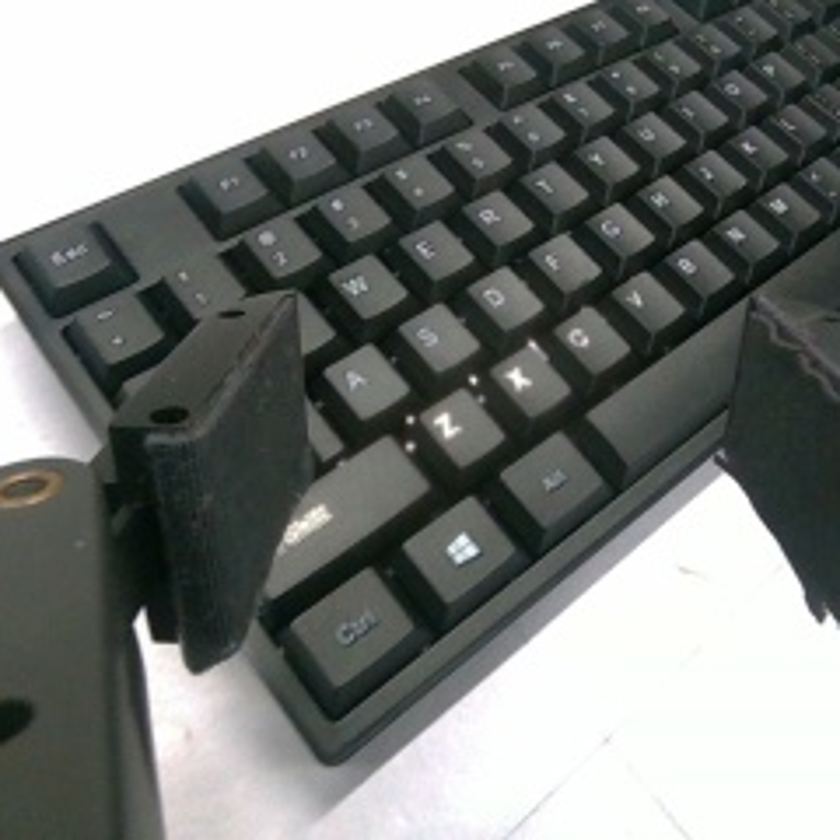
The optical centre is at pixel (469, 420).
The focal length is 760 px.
What are the coordinates, in cm, of the Ctrl key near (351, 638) in a camera-centered frame with axes x right, y forward, z up?

(-2.0, 13.0, -3.7)

